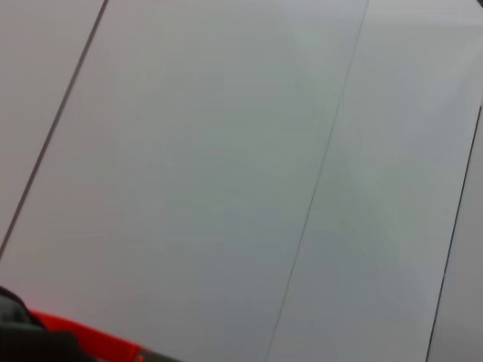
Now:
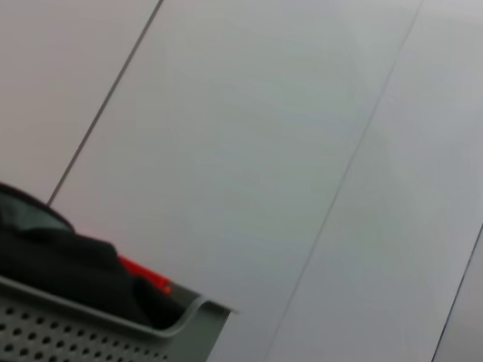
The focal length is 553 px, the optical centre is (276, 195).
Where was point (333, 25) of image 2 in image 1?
[281, 41]
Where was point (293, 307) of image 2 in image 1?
[277, 346]
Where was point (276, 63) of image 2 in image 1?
[228, 88]
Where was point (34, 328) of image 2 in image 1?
out of view
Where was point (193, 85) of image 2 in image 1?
[140, 122]
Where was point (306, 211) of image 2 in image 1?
[278, 241]
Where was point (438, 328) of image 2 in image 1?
[426, 340]
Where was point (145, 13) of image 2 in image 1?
[76, 50]
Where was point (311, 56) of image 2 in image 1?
[263, 77]
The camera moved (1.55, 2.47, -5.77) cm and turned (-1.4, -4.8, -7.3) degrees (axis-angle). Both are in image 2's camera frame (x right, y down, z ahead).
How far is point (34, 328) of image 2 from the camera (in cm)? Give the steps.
Match in image 1: out of view, so can't triangulate
Depth by eye ≈ 34.1 cm
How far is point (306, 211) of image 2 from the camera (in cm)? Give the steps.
Match in image 1: (278, 241)
Lens distortion: small
Without the rotation = (278, 241) rotated by (1.4, 4.8, 7.3) degrees = (319, 230)
Disparity in y = 230 - 211 = 19 px
Pixels from centre = 230 - 195 = 35 px
Depth = (focal length × move down - pixels from centre × move ahead) / disparity = (553 × 2.47 - 35 × (-5.77)) / 19 = (1365.91 - (-201.95)) / 19 = 1567.86 / 19 = 82.5 cm
